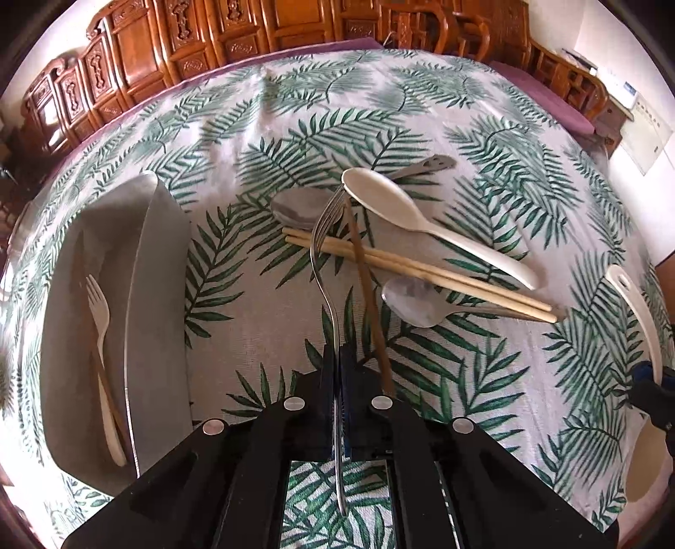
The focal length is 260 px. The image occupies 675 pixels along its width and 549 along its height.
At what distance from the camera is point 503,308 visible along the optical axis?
0.469 ft

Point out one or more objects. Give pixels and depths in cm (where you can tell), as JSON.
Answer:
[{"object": "metal fork", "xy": [320, 241], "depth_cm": 15.9}, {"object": "grey divided tray", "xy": [160, 295], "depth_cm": 12.7}, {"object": "white fork", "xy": [98, 312]}, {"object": "brown stick", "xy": [367, 288], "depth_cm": 15.3}, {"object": "white spoon", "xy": [422, 219], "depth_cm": 16.7}]

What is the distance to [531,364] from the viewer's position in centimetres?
12.7

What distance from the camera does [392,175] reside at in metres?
0.19

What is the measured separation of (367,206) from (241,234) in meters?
0.09

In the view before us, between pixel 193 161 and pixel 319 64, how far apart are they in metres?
0.29

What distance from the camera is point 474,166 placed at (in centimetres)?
19.5

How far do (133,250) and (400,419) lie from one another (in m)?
0.23

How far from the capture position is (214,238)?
6.86 inches

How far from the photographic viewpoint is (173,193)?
0.655 feet

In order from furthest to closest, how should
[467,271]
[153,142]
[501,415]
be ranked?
[153,142] → [467,271] → [501,415]

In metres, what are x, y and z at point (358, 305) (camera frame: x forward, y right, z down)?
(0.149, 0.013, 0.010)

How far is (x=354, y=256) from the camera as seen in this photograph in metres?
0.16

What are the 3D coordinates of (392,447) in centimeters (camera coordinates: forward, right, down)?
(6.1, 1.5, 4.4)

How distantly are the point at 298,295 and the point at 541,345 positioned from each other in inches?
6.48

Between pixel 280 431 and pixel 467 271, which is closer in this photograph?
pixel 280 431

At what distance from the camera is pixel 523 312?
0.453 feet

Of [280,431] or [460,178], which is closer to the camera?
[280,431]
